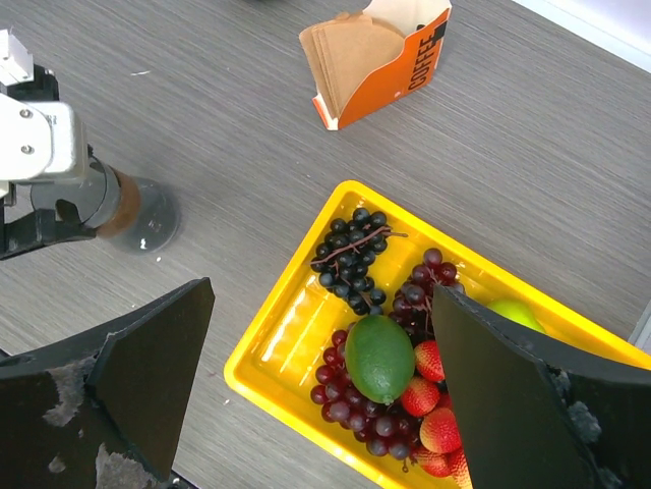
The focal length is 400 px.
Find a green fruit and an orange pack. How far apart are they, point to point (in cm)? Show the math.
Green fruit: at (380, 359), depth ≈ 35.1 cm
Orange pack: at (371, 56), depth ≈ 43.5 cm
Gap in the image plane ≈ 30.7 cm
Depth gap = 43.5 - 35.1 = 8.4 cm
Straight-line distance = sqrt(gap in the image plane^2 + depth gap^2) = sqrt(30.7^2 + 8.4^2) = 31.8 cm
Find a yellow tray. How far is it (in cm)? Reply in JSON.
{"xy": [272, 366], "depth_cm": 45.6}
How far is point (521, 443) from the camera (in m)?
0.082
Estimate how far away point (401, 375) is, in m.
0.348
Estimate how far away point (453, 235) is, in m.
0.470
